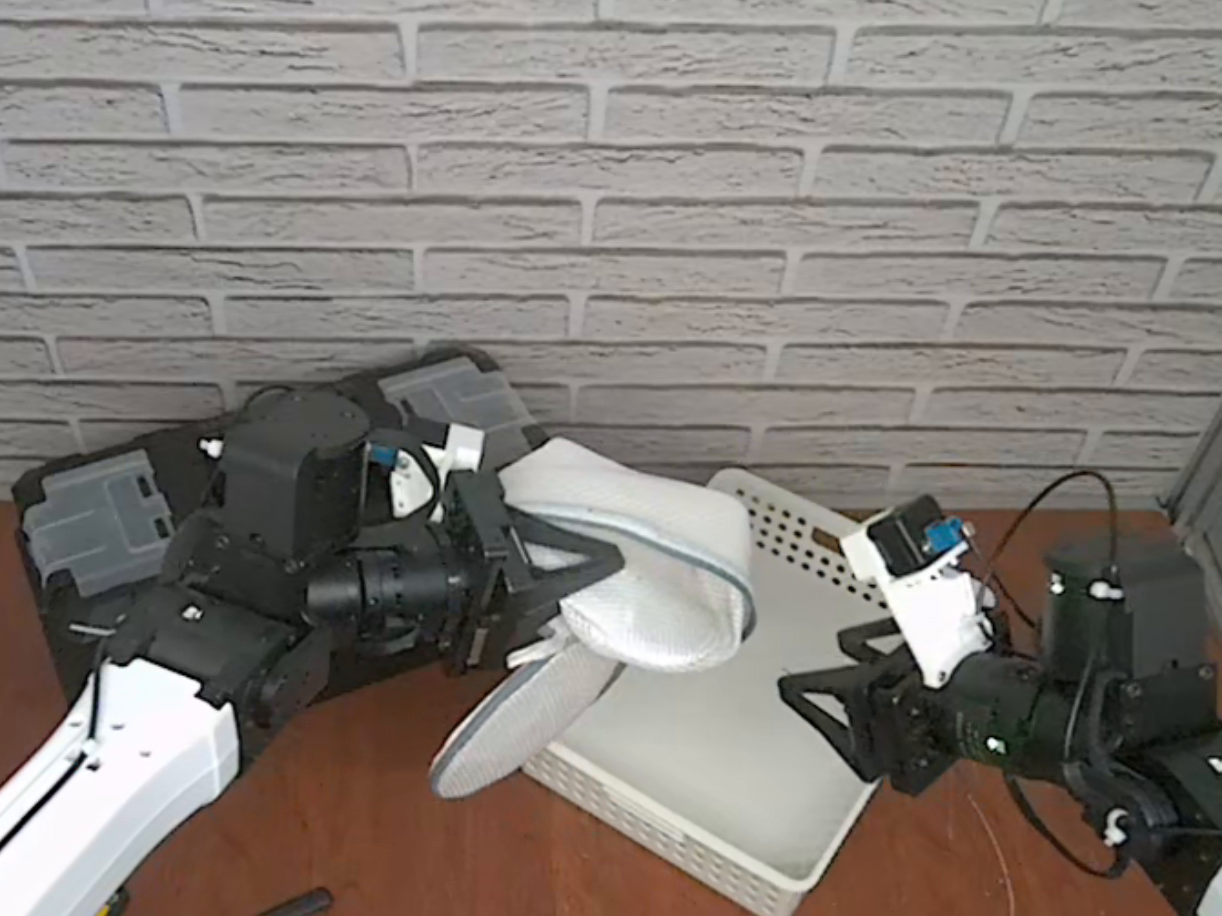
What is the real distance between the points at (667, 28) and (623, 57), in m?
0.04
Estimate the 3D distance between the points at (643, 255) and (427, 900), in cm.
54.1
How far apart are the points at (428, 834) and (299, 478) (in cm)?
48.5
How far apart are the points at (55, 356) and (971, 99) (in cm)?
77.1
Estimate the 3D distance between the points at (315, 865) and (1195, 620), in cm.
63.0
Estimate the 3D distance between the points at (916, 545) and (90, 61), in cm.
68.1
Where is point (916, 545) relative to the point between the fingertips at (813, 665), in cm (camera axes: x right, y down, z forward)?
2.3, -6.3, -12.2
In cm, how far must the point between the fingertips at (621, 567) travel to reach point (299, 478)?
21.7
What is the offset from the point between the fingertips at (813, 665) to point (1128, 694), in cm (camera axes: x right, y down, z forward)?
9.2, 0.7, -19.7
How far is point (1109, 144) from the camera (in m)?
0.99
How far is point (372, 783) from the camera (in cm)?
103.9
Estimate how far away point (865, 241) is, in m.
1.06
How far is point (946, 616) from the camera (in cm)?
67.4
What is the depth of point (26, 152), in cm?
100.1
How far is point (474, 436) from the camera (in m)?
0.76
